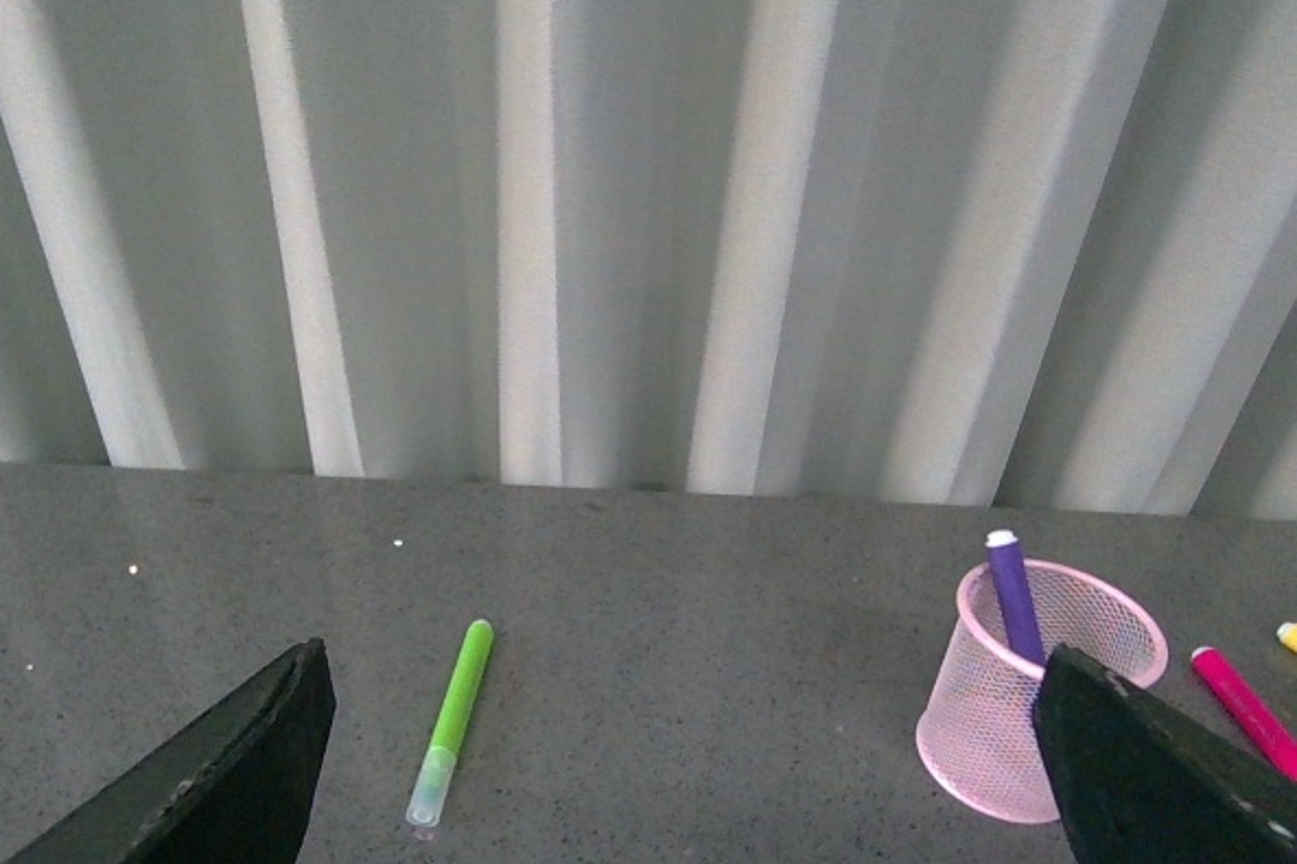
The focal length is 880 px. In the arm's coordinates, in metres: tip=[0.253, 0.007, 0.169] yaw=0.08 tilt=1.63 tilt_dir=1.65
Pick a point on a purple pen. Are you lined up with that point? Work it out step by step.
Purple pen: at (1013, 593)
Going straight down, the gripper lands: below the image
Offset right in the image ≈ 0.196 m
Offset up in the image ≈ 0.271 m
Image right, in the arm's axes = (cos(yaw), sin(yaw)) = (cos(0.08), sin(0.08)) = (0.997, 0.080)
Image up, in the arm's axes = (-sin(yaw), cos(yaw)) = (-0.080, 0.997)
Move = offset right * image right + offset up * image up = 0.196 * (0.997, 0.080) + 0.271 * (-0.080, 0.997) = (0.174, 0.286) m
Goal = tip + move = (0.253, 0.007) + (0.174, 0.286) = (0.427, 0.293) m
Length of the move = sqrt(0.174^2 + 0.286^2) = 0.335 m
Lined up (within 0.02 m)? 0.335 >= 0.02, so no
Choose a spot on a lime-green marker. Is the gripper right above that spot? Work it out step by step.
Lime-green marker: at (456, 716)
Going straight down, the gripper lands: below the image
Offset right in the image ≈ -0.074 m
Offset up in the image ≈ 0.265 m
Image right, in the arm's axes = (cos(yaw), sin(yaw)) = (cos(0.08), sin(0.08)) = (0.997, 0.080)
Image up, in the arm's axes = (-sin(yaw), cos(yaw)) = (-0.080, 0.997)
Move = offset right * image right + offset up * image up = -0.074 * (0.997, 0.080) + 0.265 * (-0.080, 0.997) = (-0.095, 0.258) m
Goal = tip + move = (0.253, 0.007) + (-0.095, 0.258) = (0.158, 0.265) m
Length of the move = sqrt((-0.095)^2 + 0.258^2) = 0.275 m
Lined up (within 0.02 m)? 0.275 >= 0.02, so no
